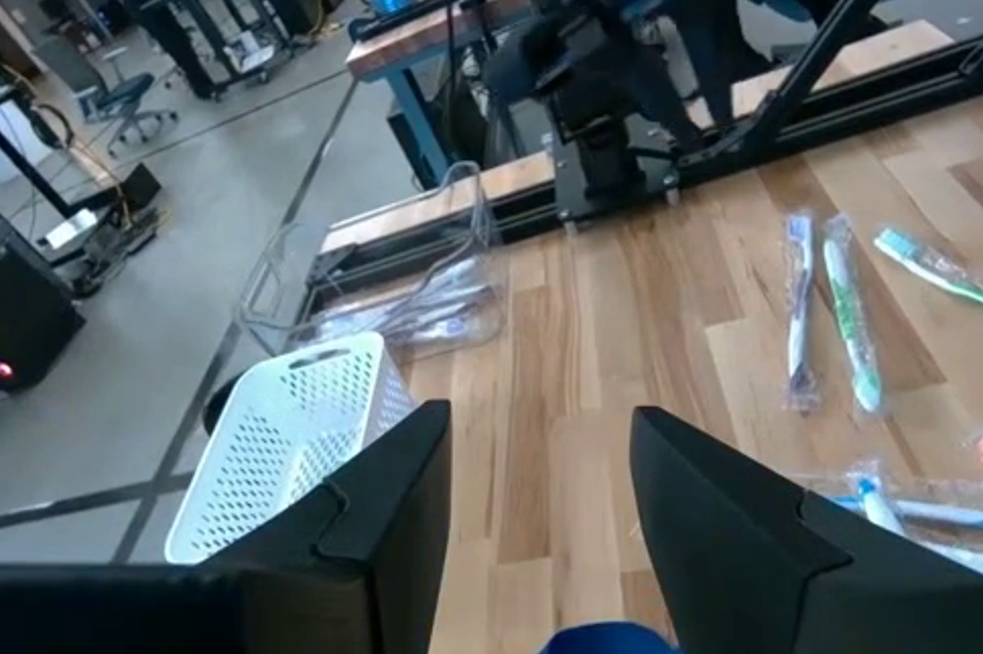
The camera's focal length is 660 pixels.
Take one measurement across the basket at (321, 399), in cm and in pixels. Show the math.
Real size ~ 18.6 cm
Edge pixels: (182, 501), (385, 352)
Size in the image = sqrt((385 - 182)**2 + (501 - 352)**2) = 252 px
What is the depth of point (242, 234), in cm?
339.7
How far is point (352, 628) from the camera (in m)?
0.054
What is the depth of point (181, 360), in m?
2.713
